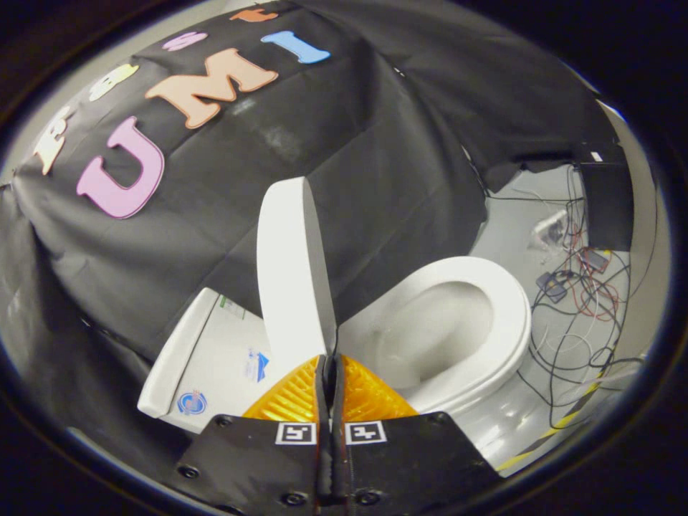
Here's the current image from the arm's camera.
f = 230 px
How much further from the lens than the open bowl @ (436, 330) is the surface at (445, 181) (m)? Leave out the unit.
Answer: 0.392
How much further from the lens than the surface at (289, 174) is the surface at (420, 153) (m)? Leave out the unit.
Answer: 0.155
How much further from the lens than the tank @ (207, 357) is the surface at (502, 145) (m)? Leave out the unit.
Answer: 0.603
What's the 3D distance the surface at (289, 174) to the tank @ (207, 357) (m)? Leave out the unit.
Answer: 0.583
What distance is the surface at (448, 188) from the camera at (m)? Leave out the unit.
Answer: 0.853
